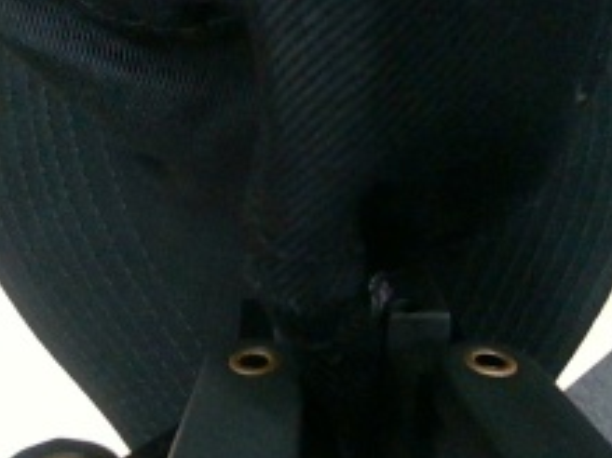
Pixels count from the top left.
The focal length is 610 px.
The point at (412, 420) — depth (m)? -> 0.085 metres
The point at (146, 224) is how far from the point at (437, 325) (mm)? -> 98 millimetres
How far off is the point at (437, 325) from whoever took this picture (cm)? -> 8.3 centimetres
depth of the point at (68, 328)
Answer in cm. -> 15.6 centimetres
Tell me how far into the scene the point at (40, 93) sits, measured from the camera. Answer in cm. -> 16.4 centimetres
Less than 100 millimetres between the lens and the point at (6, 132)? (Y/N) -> N
